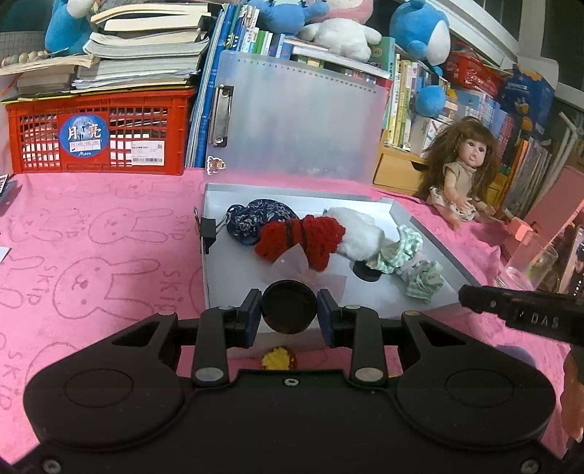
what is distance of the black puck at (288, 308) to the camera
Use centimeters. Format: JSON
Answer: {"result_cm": 14.5}
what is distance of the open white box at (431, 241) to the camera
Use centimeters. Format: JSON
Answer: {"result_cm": 34.9}
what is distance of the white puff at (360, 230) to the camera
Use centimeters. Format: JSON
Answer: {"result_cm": 30.4}
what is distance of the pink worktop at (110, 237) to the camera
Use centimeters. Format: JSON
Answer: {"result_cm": 25.2}
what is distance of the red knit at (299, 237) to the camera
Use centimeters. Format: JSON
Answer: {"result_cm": 26.5}
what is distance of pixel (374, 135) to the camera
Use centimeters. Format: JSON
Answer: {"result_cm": 48.8}
